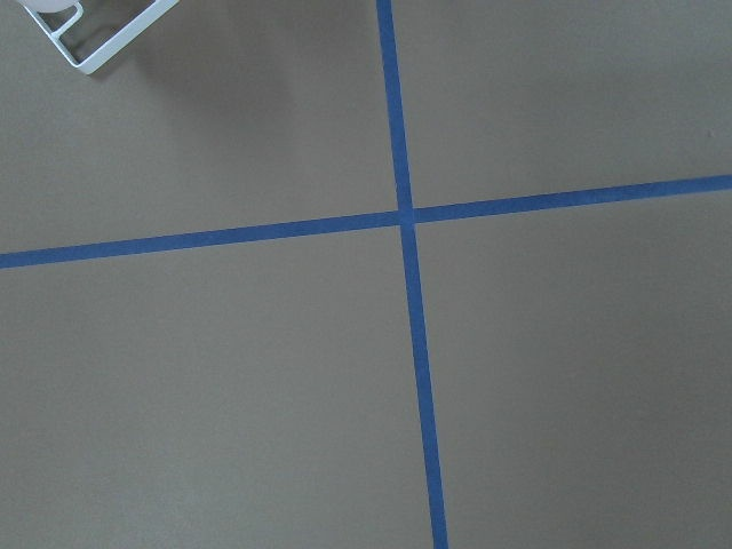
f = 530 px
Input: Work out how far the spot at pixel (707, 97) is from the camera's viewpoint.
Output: About 0.352 metres from the camera.
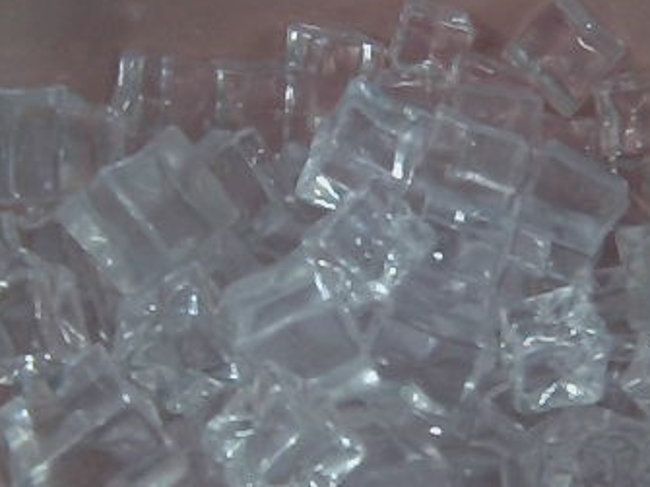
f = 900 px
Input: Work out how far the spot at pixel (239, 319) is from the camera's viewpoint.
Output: About 0.173 metres from the camera.
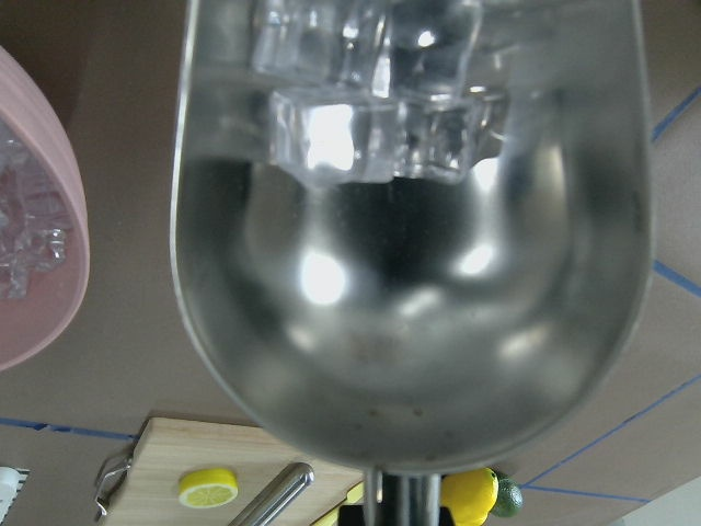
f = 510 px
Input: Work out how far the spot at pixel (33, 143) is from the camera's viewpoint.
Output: About 0.179 metres from the camera.
